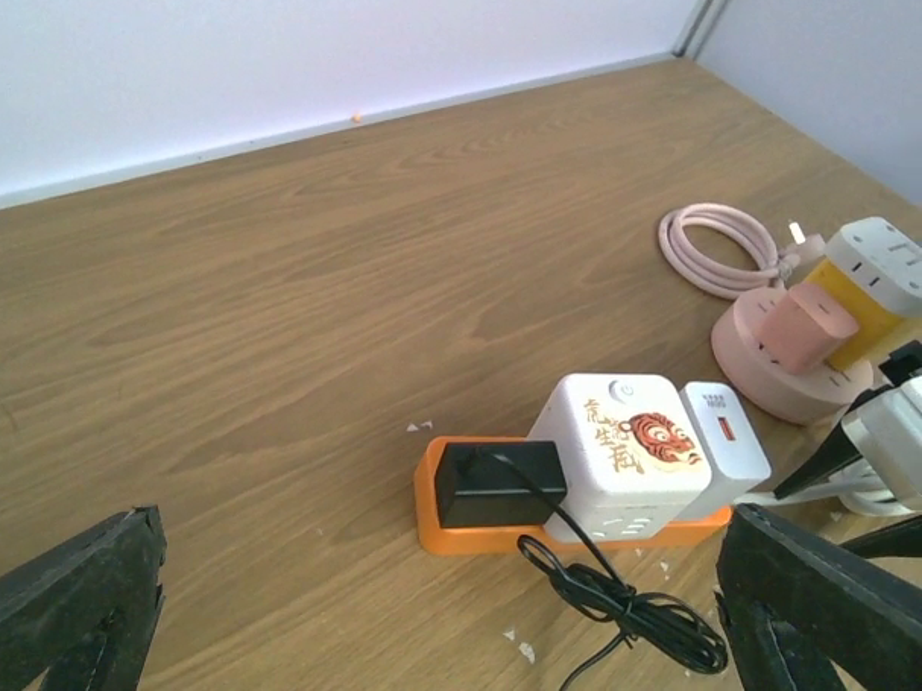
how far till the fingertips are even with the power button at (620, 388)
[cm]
15.2 centimetres
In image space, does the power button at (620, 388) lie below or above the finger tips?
Above
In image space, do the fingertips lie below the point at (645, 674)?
No
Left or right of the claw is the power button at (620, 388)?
Right
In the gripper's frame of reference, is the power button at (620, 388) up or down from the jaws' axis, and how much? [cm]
Down 6.1 centimetres
